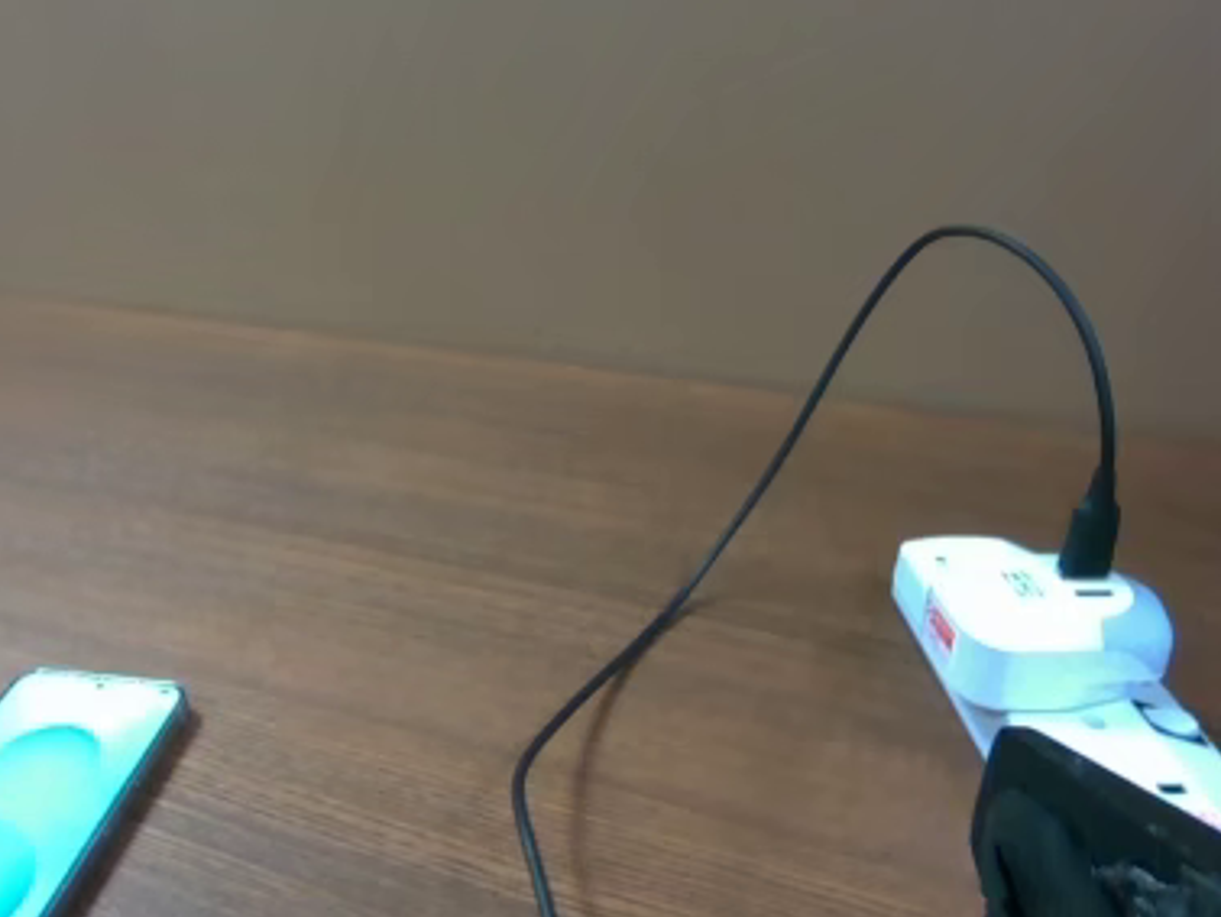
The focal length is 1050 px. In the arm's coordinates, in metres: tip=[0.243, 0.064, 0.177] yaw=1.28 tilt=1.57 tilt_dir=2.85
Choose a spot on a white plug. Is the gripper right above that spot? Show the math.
White plug: at (1041, 639)
Going straight down, the gripper lands: below the picture
Error right in the picture ≈ 0.169 m
Error up in the picture ≈ 0.187 m
Picture right, in the arm's axes = (cos(yaw), sin(yaw)) = (cos(1.28), sin(1.28)) = (0.287, 0.958)
Picture up, in the arm's axes = (-sin(yaw), cos(yaw)) = (-0.958, 0.287)
Move = error right * picture right + error up * picture up = 0.169 * (0.287, 0.958) + 0.187 * (-0.958, 0.287) = (-0.131, 0.216) m
Goal = tip + move = (0.243, 0.064) + (-0.131, 0.216) = (0.112, 0.280) m
Length of the move = sqrt((-0.131)^2 + 0.216^2) = 0.253 m
Lined up (within 0.02 m)? 0.253 >= 0.02, so no
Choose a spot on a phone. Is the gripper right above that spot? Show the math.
Phone: at (76, 730)
Going straight down, the gripper lands: below the picture
Error right in the picture ≈ -0.140 m
Error up in the picture ≈ 0.205 m
Picture right, in the arm's axes = (cos(yaw), sin(yaw)) = (cos(1.28), sin(1.28)) = (0.287, 0.958)
Picture up, in the arm's axes = (-sin(yaw), cos(yaw)) = (-0.958, 0.287)
Move = error right * picture right + error up * picture up = -0.140 * (0.287, 0.958) + 0.205 * (-0.958, 0.287) = (-0.237, -0.075) m
Goal = tip + move = (0.243, 0.064) + (-0.237, -0.075) = (0.006, -0.011) m
Length of the move = sqrt((-0.237)^2 + (-0.075)^2) = 0.249 m
Lined up (within 0.02 m)? 0.249 >= 0.02, so no
